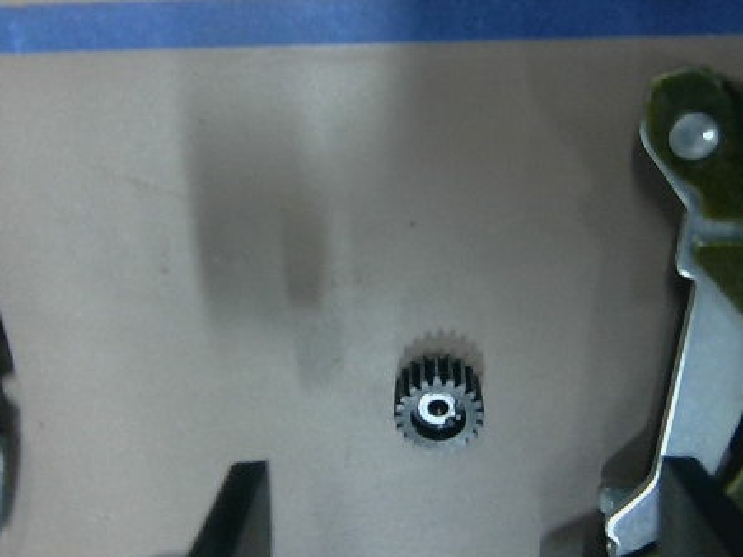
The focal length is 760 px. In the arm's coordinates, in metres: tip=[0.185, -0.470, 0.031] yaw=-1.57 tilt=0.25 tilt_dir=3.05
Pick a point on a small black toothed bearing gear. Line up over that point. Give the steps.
Small black toothed bearing gear: pixel (439, 409)
Where the gripper would land: (455, 424)
Error right in the picture ≈ -0.004 m
Error up in the picture ≈ 0.002 m
Picture right, in the arm's axes = (cos(yaw), sin(yaw)) = (cos(-1.57), sin(-1.57)) = (0.001, -1.000)
Picture up, in the arm's axes = (-sin(yaw), cos(yaw)) = (1.000, 0.001)
Move = error right × picture right + error up × picture up = -0.004 × (0.001, -1.000) + 0.002 × (1.000, 0.001) = (0.002, 0.004) m
Target = tip + move = (0.185, -0.470) + (0.002, 0.004) = (0.187, -0.466) m
Distance to move = √(0.002² + 0.004²) = 0.004 m
Lined up before moving (within 0.02 m)? 0.004 < 0.02, so yes
